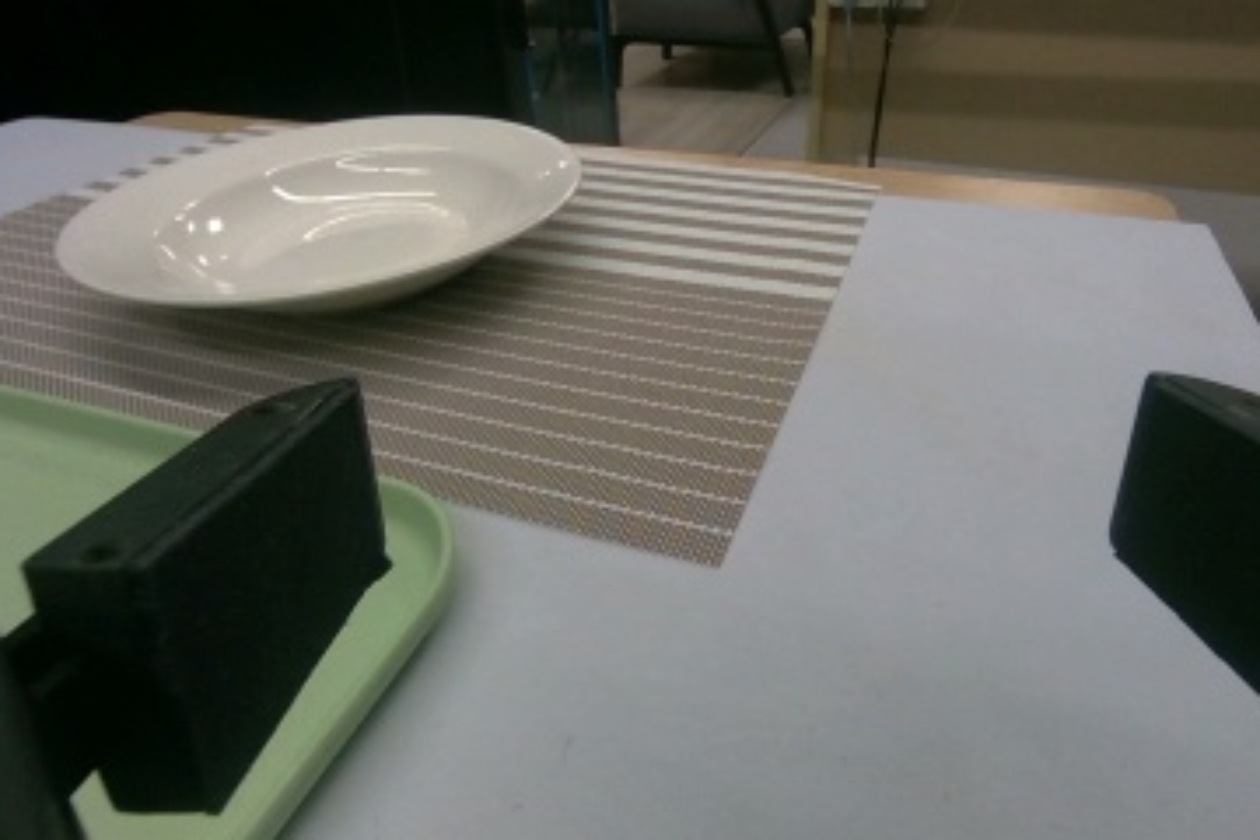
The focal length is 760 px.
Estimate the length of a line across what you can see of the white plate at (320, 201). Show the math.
Real size ≈ 20.4 cm
Edge pixels: (54, 256), (580, 181)
Apparent size = sqrt((580 - 54)^2 + (256 - 181)^2) = 531 px
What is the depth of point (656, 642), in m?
0.184
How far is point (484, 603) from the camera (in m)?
0.195
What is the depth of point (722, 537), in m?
0.210
